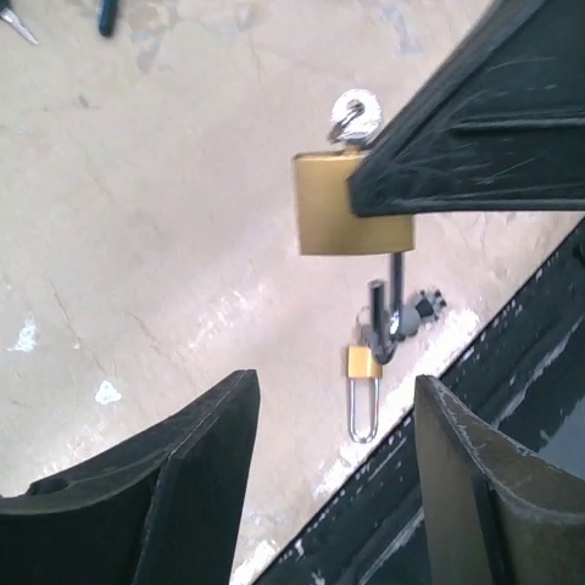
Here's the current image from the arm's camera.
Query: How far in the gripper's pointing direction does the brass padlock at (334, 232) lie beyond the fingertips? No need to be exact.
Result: 4 cm
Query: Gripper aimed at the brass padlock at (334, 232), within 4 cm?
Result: yes
